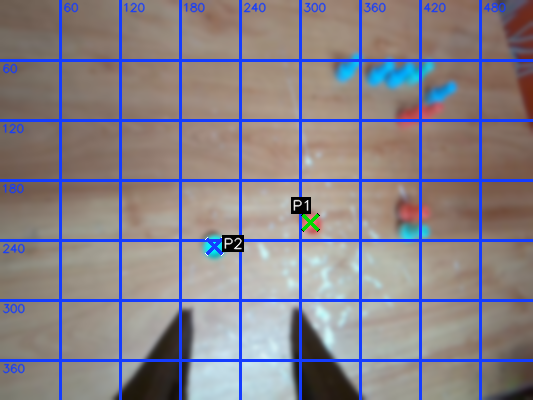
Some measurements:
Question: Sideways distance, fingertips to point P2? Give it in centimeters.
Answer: left by 2.9

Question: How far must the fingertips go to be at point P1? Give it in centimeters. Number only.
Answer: 24.2

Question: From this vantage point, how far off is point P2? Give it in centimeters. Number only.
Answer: 27.5

